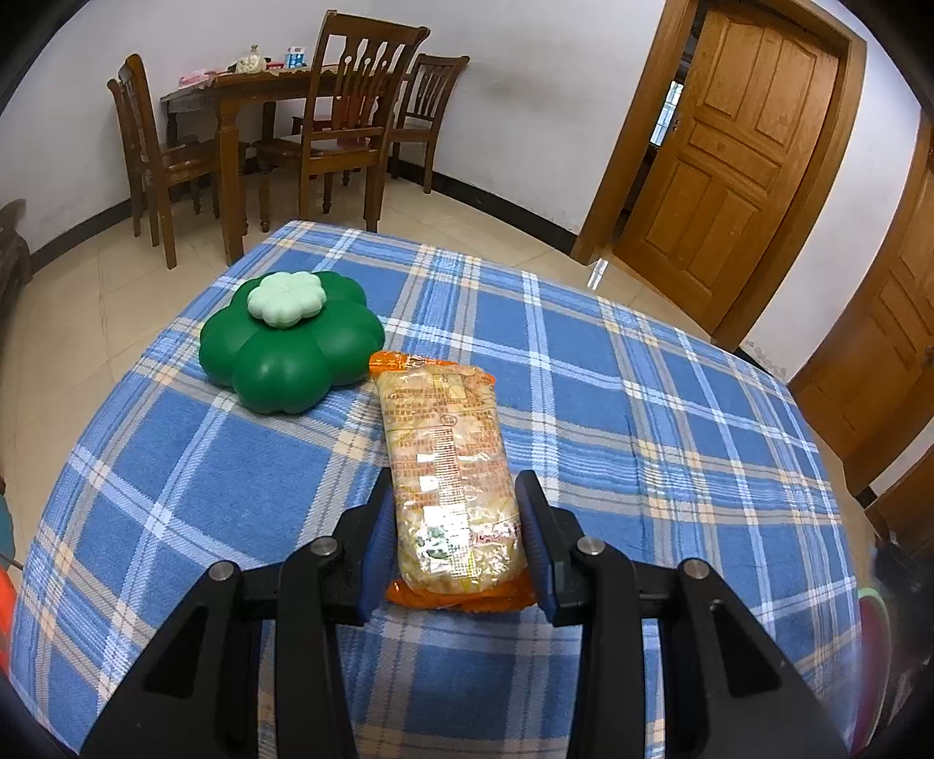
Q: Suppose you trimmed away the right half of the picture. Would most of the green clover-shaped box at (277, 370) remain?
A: yes
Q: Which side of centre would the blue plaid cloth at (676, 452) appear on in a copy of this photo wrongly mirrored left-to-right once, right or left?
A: left
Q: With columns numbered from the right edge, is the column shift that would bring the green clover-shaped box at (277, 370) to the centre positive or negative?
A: negative
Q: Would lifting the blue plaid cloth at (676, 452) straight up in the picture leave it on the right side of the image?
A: yes
